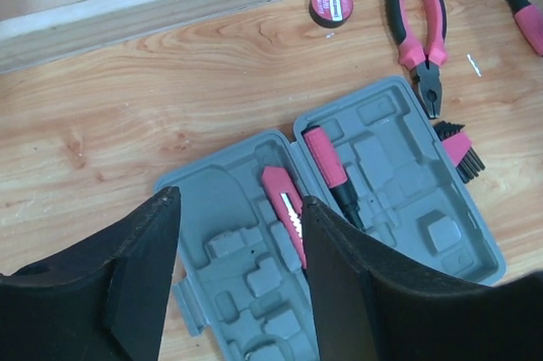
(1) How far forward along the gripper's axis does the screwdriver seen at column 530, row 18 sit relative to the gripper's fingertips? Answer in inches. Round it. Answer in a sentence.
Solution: The remaining forward travel before the fingers are even with the screwdriver seen at column 530, row 18 is 12 inches.
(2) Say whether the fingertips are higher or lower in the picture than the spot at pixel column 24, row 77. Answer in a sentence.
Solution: The fingertips are lower in the picture.
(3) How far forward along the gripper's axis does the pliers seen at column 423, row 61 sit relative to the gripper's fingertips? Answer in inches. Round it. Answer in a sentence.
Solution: The remaining forward travel before the fingers are even with the pliers seen at column 423, row 61 is 9 inches.
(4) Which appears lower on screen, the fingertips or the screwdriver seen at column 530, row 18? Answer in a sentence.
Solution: In the picture, the fingertips appear lower than the screwdriver seen at column 530, row 18.
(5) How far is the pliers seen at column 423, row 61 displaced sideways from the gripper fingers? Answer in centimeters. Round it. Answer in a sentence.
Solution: Laterally, the pliers seen at column 423, row 61 lies away from the gripper tips by 17 centimeters right.
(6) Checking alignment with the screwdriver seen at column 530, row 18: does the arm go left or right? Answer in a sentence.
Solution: In the photo, the screwdriver seen at column 530, row 18 is found to the right of the gripper.
